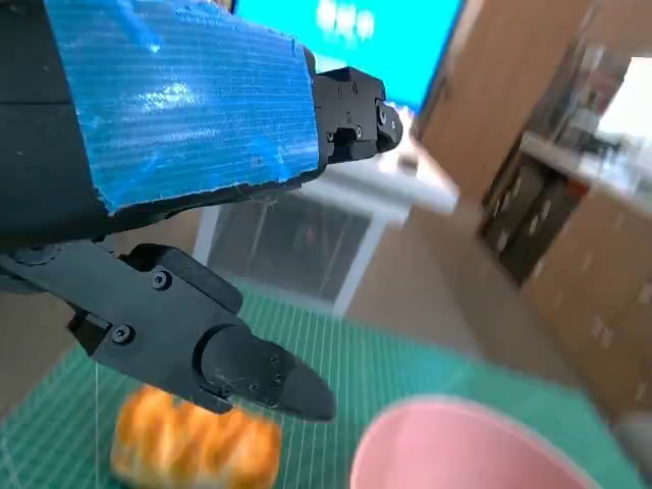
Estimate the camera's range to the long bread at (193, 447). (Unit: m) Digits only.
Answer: 0.243
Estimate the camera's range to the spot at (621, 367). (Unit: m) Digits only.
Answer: 1.616
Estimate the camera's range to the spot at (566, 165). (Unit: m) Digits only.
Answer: 2.331
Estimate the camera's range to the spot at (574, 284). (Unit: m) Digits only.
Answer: 1.977
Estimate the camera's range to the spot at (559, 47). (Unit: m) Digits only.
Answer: 2.690
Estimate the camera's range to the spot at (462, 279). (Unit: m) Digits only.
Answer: 2.215
